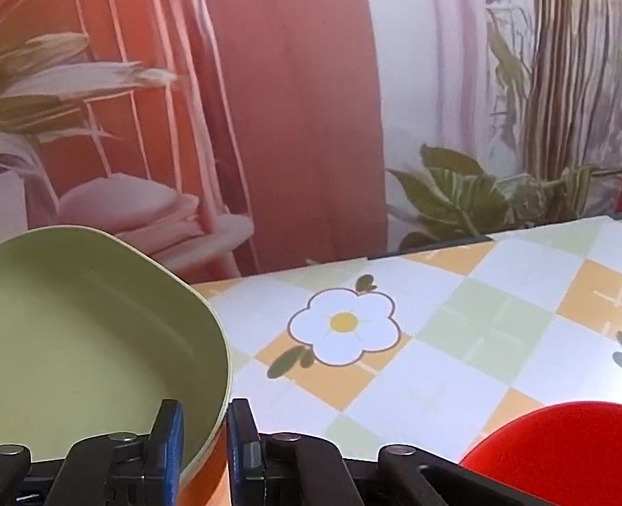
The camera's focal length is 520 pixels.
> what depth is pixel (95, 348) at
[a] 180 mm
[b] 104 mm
[a]
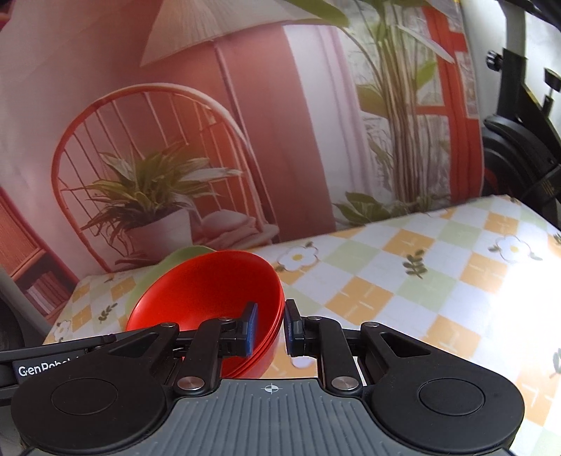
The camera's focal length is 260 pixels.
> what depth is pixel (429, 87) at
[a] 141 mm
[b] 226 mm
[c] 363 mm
[c]
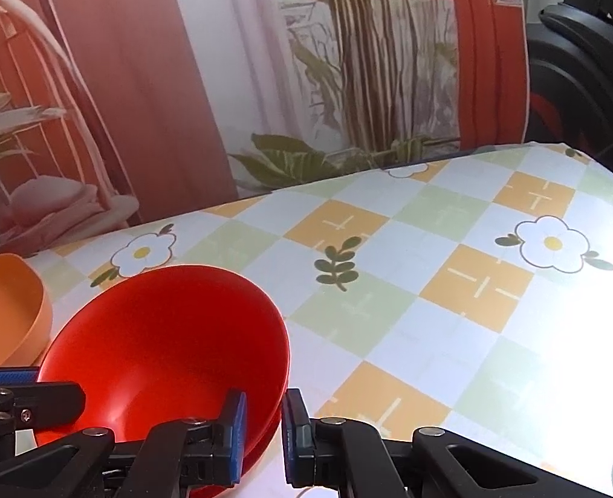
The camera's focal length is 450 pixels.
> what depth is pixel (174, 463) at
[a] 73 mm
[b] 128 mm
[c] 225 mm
[a]
